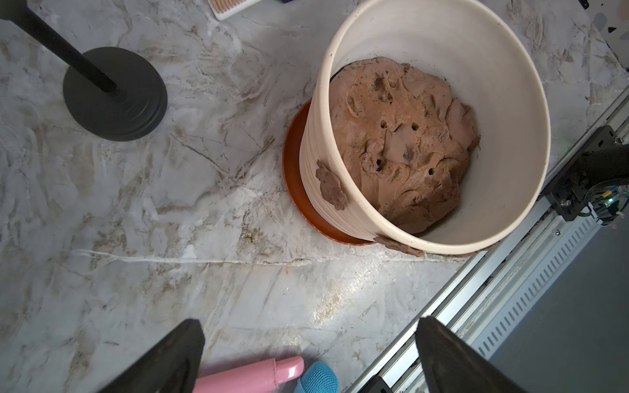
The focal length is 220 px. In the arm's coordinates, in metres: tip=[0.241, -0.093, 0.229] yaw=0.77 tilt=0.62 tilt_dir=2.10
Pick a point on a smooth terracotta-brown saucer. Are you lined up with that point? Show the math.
Smooth terracotta-brown saucer: at (292, 162)
Spot straight below the gripper: (285, 264)
Gap right in the picture ≈ 0.008 m
Gap up in the picture ≈ 0.130 m
Picture right, in the arm's axes = (cos(yaw), sin(yaw)) = (cos(0.77), sin(0.77)) = (0.718, 0.696)
Picture up, in the arm's axes = (-sin(yaw), cos(yaw)) = (-0.696, 0.718)
Move = gap right × picture right + gap up × picture up = 0.008 × (0.718, 0.696) + 0.130 × (-0.696, 0.718) = (-0.085, 0.099) m
New position = tip + move = (0.241, -0.093) + (-0.085, 0.099) = (0.156, 0.006) m
Length of the move = √((-0.085)² + 0.099²) = 0.130 m
Lined up (within 0.02 m)? 0.130 ≥ 0.02, so no
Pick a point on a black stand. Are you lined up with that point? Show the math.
Black stand: at (115, 95)
Spot straight below the gripper: (285, 264)
Gap right in the picture ≈ -0.215 m
Gap up in the picture ≈ 0.202 m
Picture right, in the arm's axes = (cos(yaw), sin(yaw)) = (cos(0.77), sin(0.77)) = (0.718, 0.696)
Picture up, in the arm's axes = (-sin(yaw), cos(yaw)) = (-0.696, 0.718)
Move = gap right × picture right + gap up × picture up = -0.215 × (0.718, 0.696) + 0.202 × (-0.696, 0.718) = (-0.295, -0.005) m
New position = tip + move = (0.241, -0.093) + (-0.295, -0.005) = (-0.054, -0.098) m
Length of the move = √((-0.295)² + (-0.005)²) = 0.295 m
Lined up (within 0.02 m)? 0.295 ≥ 0.02, so no
